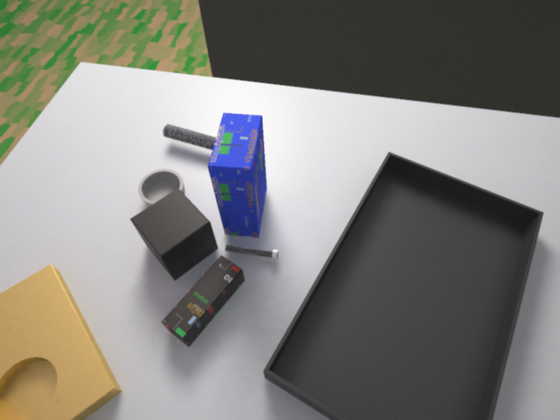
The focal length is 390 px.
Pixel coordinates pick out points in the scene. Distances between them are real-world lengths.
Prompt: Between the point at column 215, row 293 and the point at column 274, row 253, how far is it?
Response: Around 0.05 m.

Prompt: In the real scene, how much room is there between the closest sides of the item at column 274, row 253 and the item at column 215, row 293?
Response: Around 0.01 m.

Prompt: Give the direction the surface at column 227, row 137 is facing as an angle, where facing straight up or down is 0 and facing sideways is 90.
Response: Around 0°.

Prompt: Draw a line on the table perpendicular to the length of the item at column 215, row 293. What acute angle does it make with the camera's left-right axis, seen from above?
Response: Around 37°.

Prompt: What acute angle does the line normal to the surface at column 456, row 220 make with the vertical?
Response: Around 0°.

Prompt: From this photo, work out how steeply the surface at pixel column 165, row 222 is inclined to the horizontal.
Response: Around 0°.

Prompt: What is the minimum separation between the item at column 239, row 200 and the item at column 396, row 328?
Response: Around 0.05 m.

